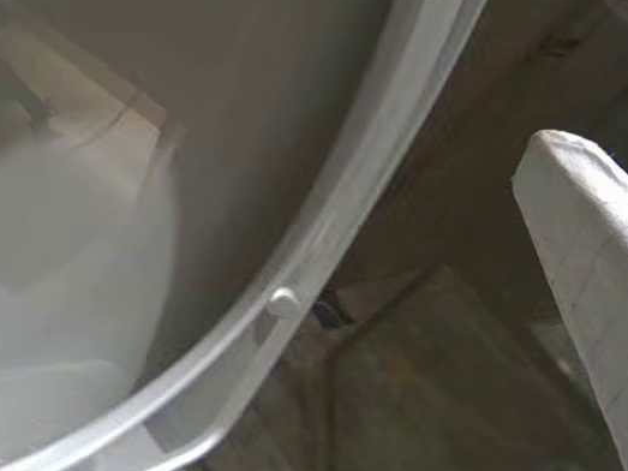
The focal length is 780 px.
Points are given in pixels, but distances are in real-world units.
Straight-line distance, the spot at 353,0 to the spot at 77,238: 5.4 in.
Straight-line distance, the spot at 546,177 to the spot at 611,202: 0.5 in.
Straight-line distance, the spot at 30,204 to the spot at 304,136: 5.0 in.
